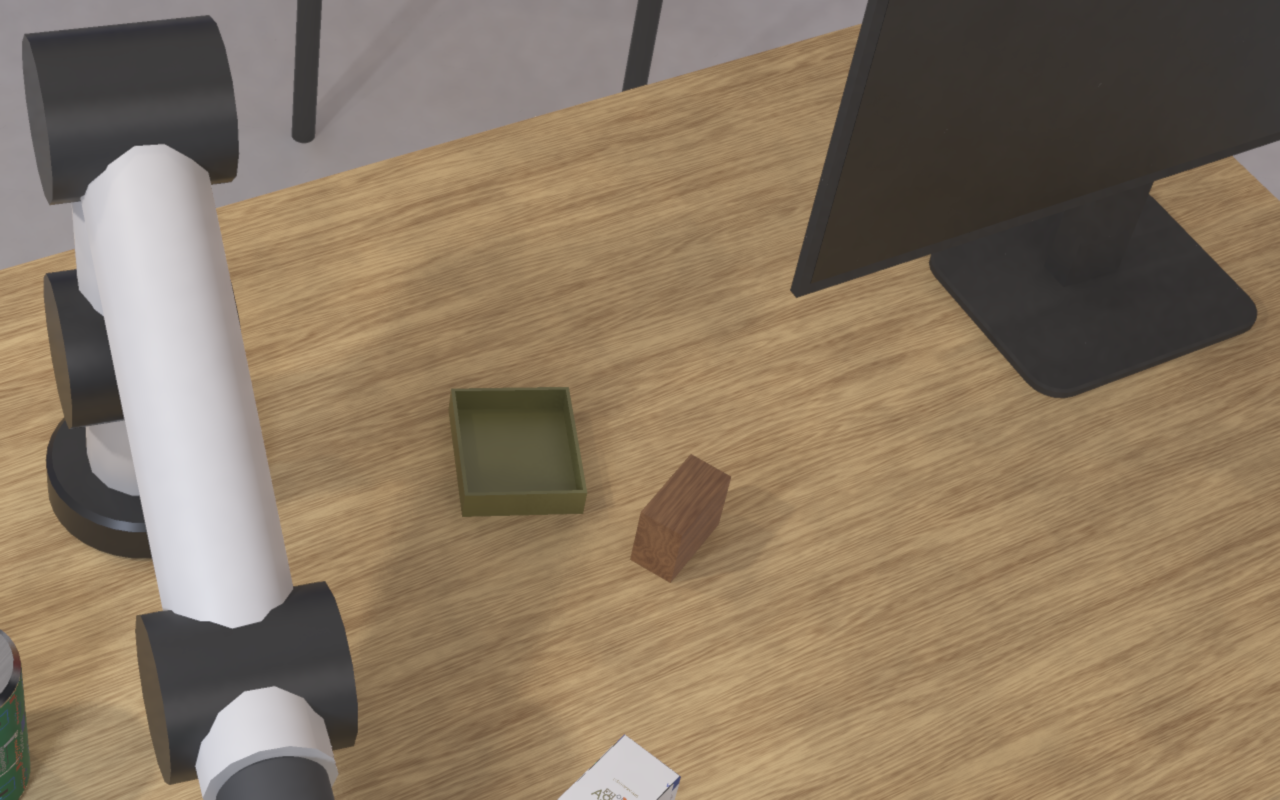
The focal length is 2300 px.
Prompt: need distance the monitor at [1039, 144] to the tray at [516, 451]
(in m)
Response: About 0.42 metres.

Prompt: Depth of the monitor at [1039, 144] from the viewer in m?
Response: 1.58 metres, roughly.

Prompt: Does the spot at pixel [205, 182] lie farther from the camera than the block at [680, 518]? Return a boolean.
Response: False

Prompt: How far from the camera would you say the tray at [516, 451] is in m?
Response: Maybe 1.58 metres.

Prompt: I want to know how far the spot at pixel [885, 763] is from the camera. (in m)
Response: About 1.45 metres from the camera.

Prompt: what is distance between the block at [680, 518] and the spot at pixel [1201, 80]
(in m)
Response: approx 0.50 metres

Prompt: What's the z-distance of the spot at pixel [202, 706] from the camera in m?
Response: Maybe 1.24 metres.

